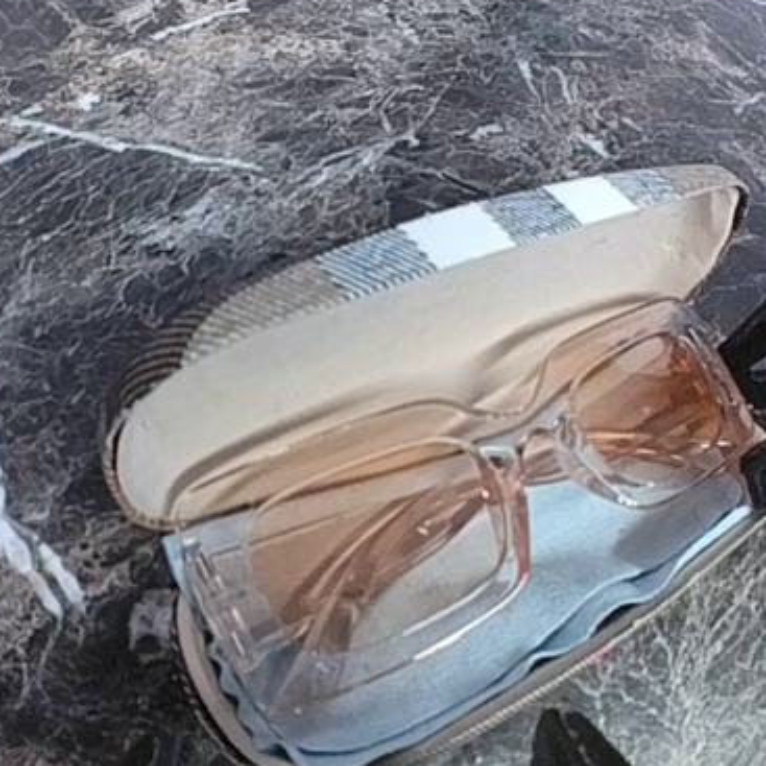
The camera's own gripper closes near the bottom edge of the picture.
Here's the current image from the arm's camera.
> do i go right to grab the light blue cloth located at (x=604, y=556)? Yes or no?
Yes
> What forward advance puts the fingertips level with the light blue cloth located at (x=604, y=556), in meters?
I'd say 0.048 meters.
